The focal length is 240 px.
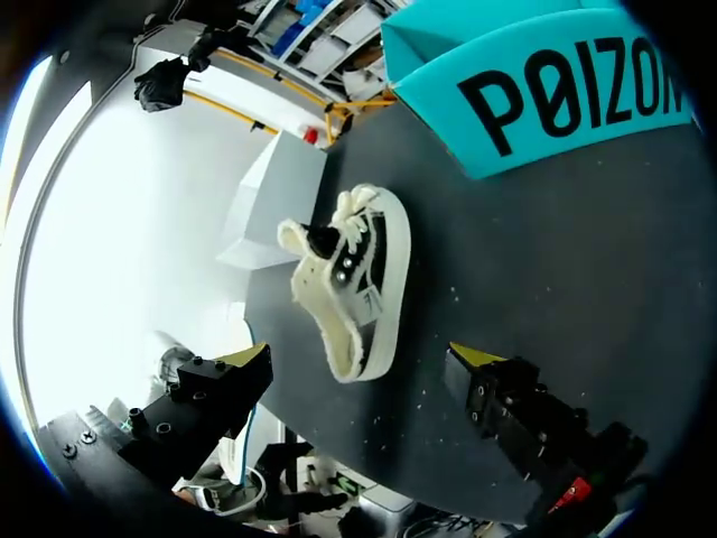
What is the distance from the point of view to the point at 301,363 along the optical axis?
40.9 cm

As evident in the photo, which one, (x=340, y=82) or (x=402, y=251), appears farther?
(x=340, y=82)

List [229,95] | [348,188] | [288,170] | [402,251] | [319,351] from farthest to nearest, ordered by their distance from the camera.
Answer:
1. [229,95]
2. [288,170]
3. [348,188]
4. [319,351]
5. [402,251]

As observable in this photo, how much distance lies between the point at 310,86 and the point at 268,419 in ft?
9.871

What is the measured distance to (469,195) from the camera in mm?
247

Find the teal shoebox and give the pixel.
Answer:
(538, 102)

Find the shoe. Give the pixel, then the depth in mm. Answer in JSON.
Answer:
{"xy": [353, 268], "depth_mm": 251}

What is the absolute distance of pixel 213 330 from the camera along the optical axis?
1.350 metres

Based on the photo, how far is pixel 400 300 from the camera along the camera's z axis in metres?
0.281

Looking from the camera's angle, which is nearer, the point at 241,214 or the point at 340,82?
the point at 241,214

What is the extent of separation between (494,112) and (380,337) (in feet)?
0.832

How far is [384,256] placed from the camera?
0.275 m

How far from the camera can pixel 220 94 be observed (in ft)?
4.983

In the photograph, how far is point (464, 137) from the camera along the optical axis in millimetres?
186

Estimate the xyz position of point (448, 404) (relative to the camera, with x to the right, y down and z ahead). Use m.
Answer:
(0.091, 0.141, 0.200)

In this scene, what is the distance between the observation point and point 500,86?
0.121 m

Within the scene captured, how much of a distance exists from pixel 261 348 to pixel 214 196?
1.781 m

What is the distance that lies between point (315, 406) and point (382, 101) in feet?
6.843

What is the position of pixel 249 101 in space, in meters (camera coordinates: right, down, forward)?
(-1.051, -1.567, 1.676)
